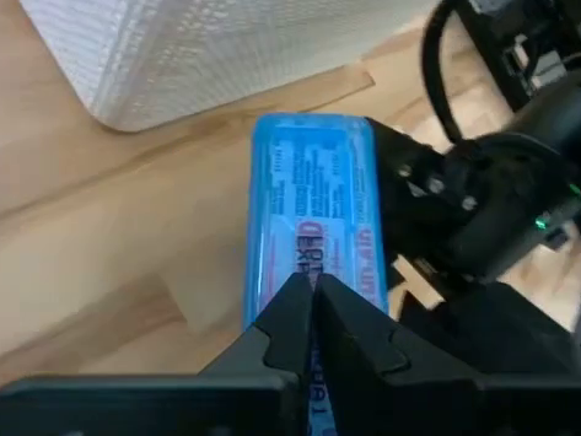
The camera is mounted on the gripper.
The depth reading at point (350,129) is five inches.
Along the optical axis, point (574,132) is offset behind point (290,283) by three inches.
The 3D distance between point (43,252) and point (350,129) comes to six inches.
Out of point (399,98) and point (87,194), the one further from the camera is point (399,98).
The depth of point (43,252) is seven inches.
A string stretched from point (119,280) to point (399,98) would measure thirteen inches.
